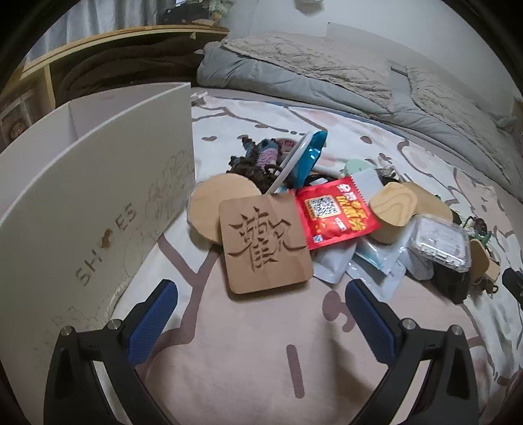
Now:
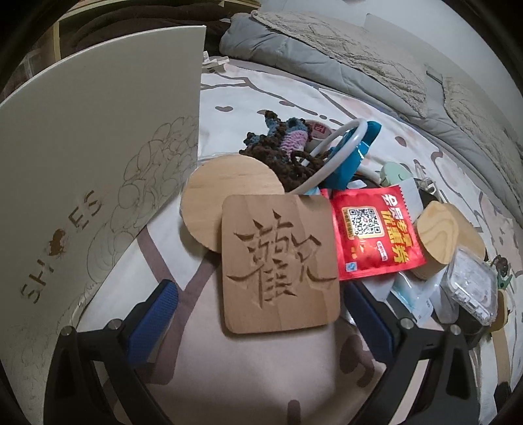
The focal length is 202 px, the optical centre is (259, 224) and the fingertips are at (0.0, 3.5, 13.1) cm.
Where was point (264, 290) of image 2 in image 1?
[254, 260]
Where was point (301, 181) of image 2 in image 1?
[271, 185]
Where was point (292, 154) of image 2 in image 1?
[266, 167]
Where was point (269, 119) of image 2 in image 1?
[245, 143]
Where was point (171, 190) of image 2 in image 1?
[179, 205]
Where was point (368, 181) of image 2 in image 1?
[330, 177]
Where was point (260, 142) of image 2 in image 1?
[240, 162]
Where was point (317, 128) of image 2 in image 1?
[287, 144]
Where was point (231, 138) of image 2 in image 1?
[218, 162]
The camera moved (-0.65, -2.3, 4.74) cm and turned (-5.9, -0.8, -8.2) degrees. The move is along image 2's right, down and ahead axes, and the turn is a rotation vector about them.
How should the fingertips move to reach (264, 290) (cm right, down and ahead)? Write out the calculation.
Same point in image 1: (254, 260)
Lens distortion: small
Without the rotation = (254, 260) rotated by (5.9, 0.8, 8.2) degrees = (253, 238)
Disparity in y = 238 - 290 = -52 px
Pixels from centre = 238 - 224 = 14 px
Depth = (focal length * move down - pixels from centre * move ahead) / disparity = (202 * (-2.3) - 14 * 4.74) / (-52) = (-464.6 - 66.36) / (-52) = -530.96 / (-52) = 10.2 cm
Right of the camera = (x - centre x) * depth / focal length = (264 - 259) * 10.2 / 202 = 0.3 cm
Down from the camera = (y - centre y) * depth / focal length = (290 - 224) * 10.2 / 202 = 3.3 cm
From the fingertips = (right, down, depth) - fingertips = (0.3, 3.3, 10.2) - (0.0, 3.5, 13.1) = (0.3, -0.2, -2.9) cm
Between the fingers? maybe
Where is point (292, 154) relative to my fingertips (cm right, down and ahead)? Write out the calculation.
Same point in image 1: (266, 167)
Lens distortion: too large to triangulate
Depth by eye ~ 14.3 cm
Right of the camera ~ 2.5 cm
Down from the camera ~ -5.3 cm
From the fingertips = (right, down, depth) - fingertips = (2.5, -5.3, 14.3) - (0.0, 3.5, 13.1) = (2.5, -8.8, 1.2) cm
Between the fingers? no
